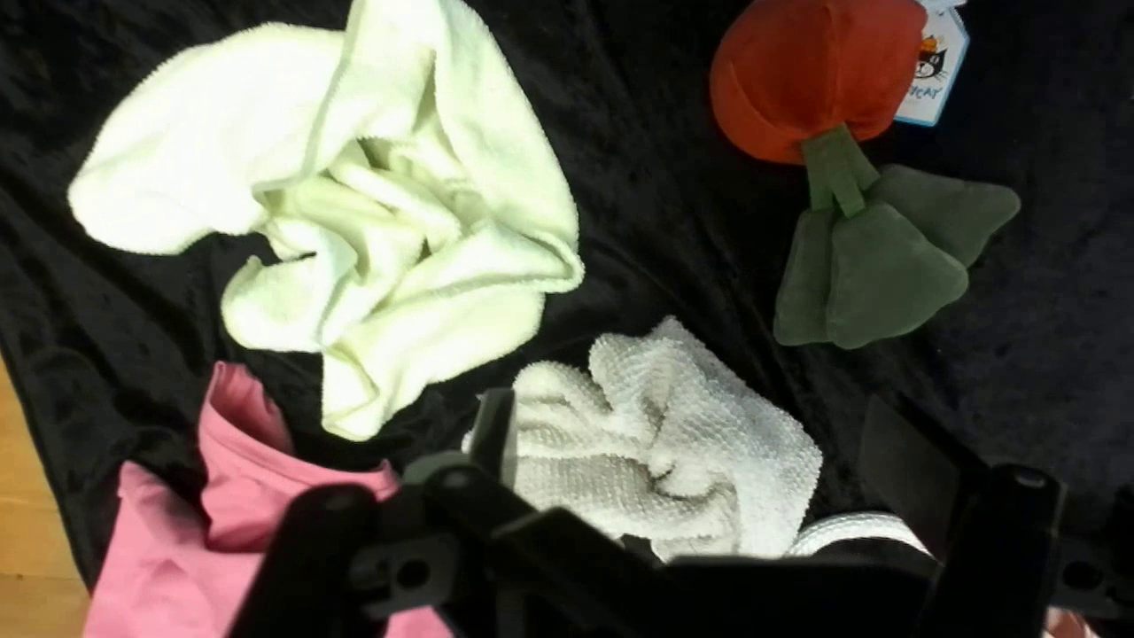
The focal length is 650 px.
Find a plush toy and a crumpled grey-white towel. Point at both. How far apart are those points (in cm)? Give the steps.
Plush toy: pixel (819, 74), depth ≈ 25.2 cm
Crumpled grey-white towel: pixel (656, 443), depth ≈ 31.0 cm
Offset across the image ≈ 16.3 cm
Depth offset = 31.0 − 25.2 = 5.8 cm
Distance = √(offset across the image² + depth offset²) = √(16.3² + 5.8²) = 17.3 cm
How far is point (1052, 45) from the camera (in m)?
0.292
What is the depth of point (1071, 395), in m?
0.345
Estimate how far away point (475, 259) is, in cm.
30.4
